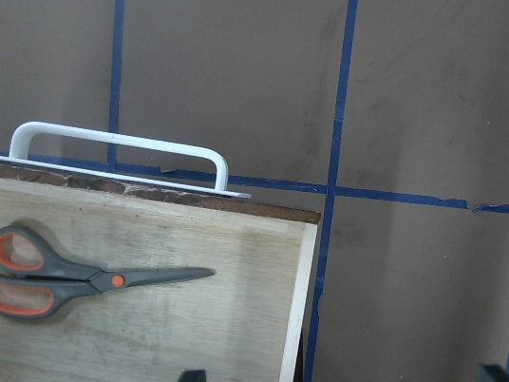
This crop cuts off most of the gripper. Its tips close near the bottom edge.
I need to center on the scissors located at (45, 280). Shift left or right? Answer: left
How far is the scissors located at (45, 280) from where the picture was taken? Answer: 0.358 metres
